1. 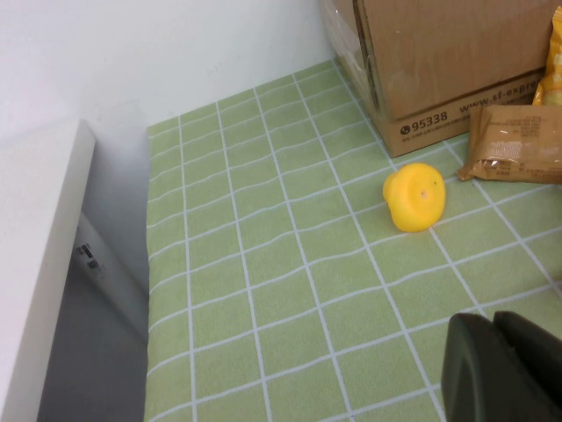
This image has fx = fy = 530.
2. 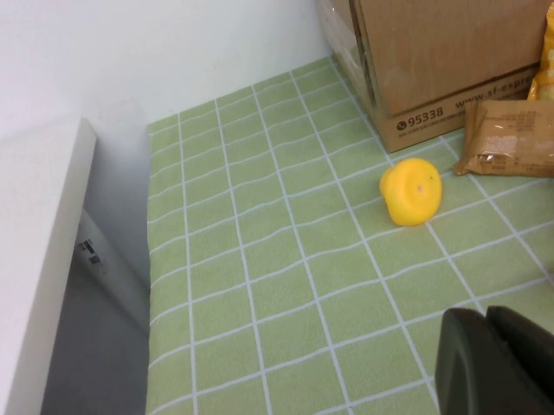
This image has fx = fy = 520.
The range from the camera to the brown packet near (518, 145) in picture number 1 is 0.391 m.
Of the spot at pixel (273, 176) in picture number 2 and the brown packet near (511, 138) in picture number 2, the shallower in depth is the brown packet near (511, 138) in picture number 2.
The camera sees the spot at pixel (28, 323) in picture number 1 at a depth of 0.399 m.
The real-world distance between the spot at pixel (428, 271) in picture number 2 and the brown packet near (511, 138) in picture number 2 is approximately 0.121 m.
